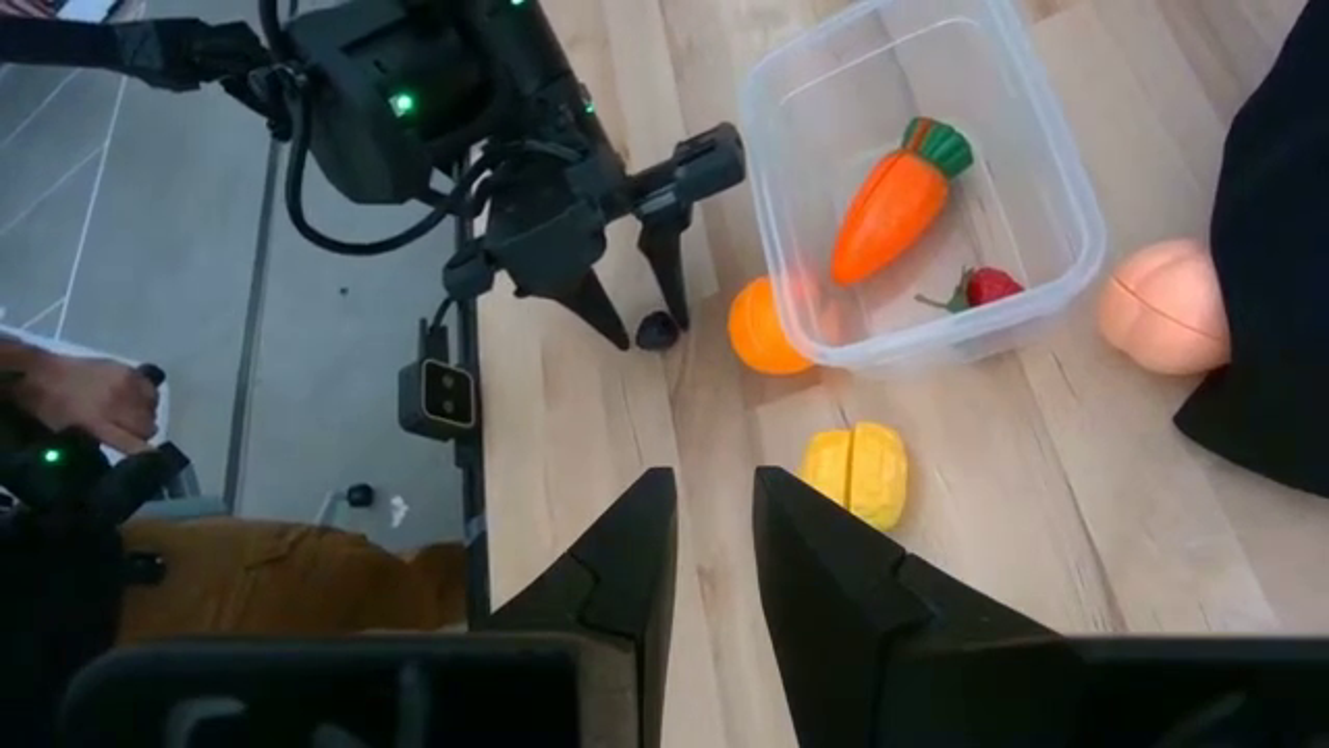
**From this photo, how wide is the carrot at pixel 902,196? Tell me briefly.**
About 3.8 cm across.

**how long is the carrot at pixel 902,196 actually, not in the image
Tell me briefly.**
Estimated 9.3 cm.

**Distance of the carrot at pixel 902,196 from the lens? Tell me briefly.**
About 32.9 cm from the camera.

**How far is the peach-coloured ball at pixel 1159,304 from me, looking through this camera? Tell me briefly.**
About 25.4 cm from the camera.

